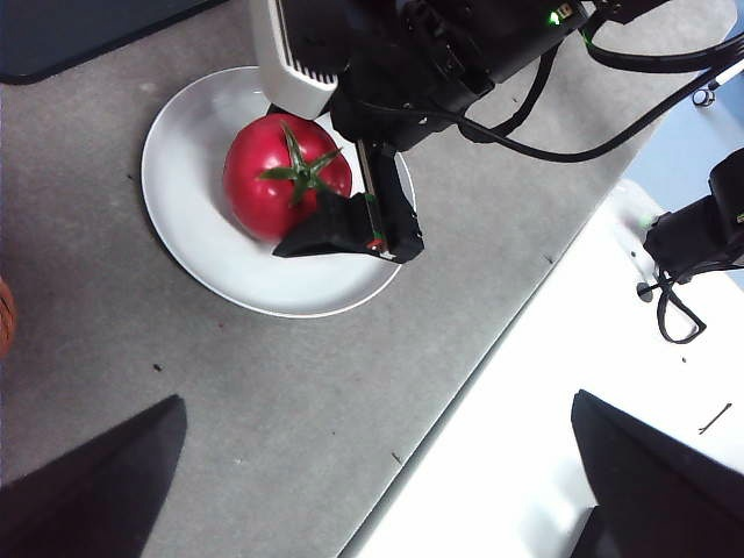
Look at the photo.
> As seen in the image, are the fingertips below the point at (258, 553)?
No.
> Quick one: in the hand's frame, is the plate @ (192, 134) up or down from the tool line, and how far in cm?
Target offset 3.8 cm up.
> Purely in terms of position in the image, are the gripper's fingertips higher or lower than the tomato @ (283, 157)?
The gripper's fingertips are lower in the image.
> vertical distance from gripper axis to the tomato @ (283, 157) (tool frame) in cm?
Moving 2.9 cm up aligns it.
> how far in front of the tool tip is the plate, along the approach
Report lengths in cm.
Around 26.3 cm to go.
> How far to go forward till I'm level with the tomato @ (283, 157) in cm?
21.4 cm.
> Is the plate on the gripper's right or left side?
The answer is left.
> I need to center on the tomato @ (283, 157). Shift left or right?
The tomato @ (283, 157)? left.
